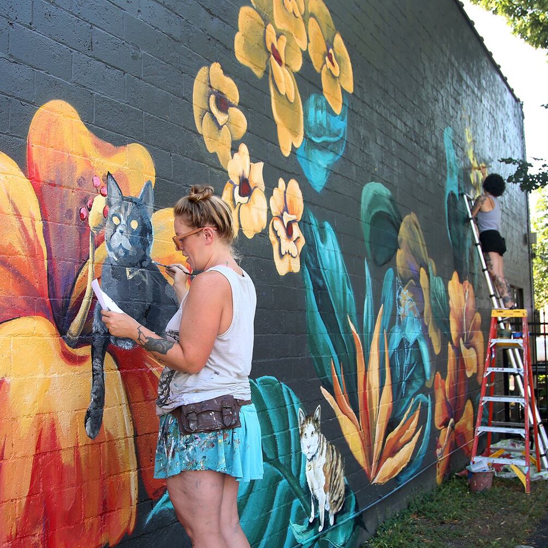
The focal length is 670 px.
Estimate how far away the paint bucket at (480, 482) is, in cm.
728.9
